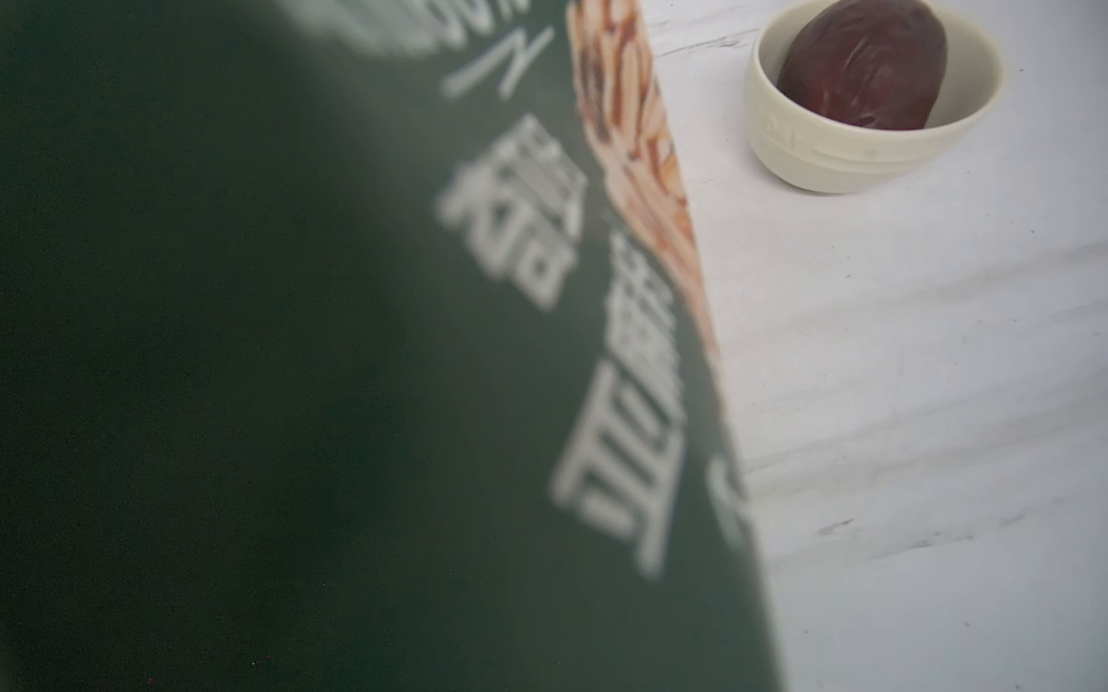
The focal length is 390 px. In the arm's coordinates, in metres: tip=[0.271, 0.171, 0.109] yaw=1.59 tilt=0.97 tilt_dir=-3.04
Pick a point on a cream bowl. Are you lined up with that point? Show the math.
Cream bowl: at (868, 161)
Going straight down, the gripper lands at: (567, 570)
Error right in the image ≈ 0.159 m
Error up in the image ≈ 0.169 m
Image right, in the arm's axes = (cos(yaw), sin(yaw)) = (cos(1.59), sin(1.59)) = (-0.019, 1.000)
Image up, in the arm's axes = (-sin(yaw), cos(yaw)) = (-1.000, -0.019)
Move = error right × image right + error up × image up = 0.159 × (-0.019, 1.000) + 0.169 × (-1.000, -0.019) = (-0.172, 0.156) m
Target = tip + move = (0.271, 0.171) + (-0.172, 0.156) = (0.099, 0.327) m
Distance to move = √((-0.172)² + 0.156²) = 0.232 m
Lined up (within 0.02 m)? 0.232 ≥ 0.02, so no
